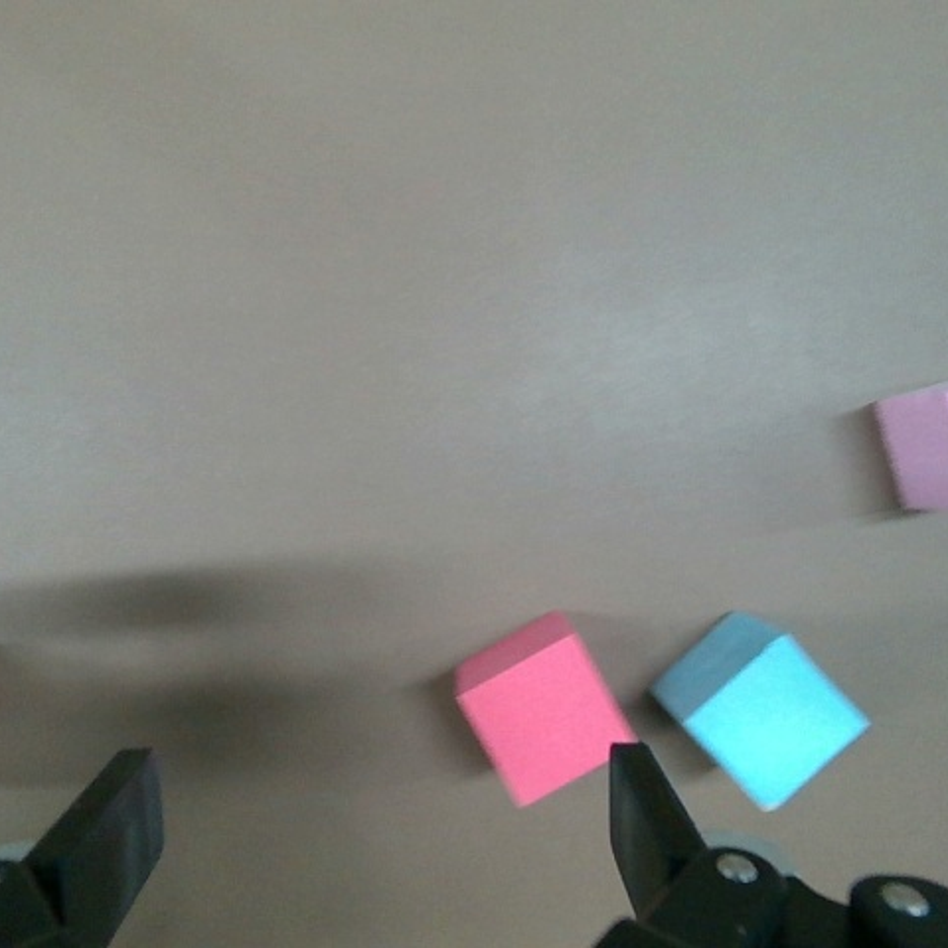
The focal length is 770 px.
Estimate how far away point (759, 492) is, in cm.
40.3
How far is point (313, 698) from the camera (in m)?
0.406
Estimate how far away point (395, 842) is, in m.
0.406
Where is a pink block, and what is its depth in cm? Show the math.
Pixel: (536, 700)
Endpoints: (502, 641), (578, 775)
Size in the image = √((578 - 502)² + (775 - 641)²) = 154 px
Real size ≈ 7.3 cm
Distance from the camera = focal length × real size / size in the image = 770 × 7.3 / 154 = 36.5 cm
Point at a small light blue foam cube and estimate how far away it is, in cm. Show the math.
Pixel: (745, 692)
Endpoints: (709, 754), (809, 659)
Size in the image = √((809 - 709)² + (754 - 659)²) = 138 px
Real size ≈ 6.2 cm
Distance from the camera = focal length × real size / size in the image = 770 × 6.2 / 138 = 34.6 cm
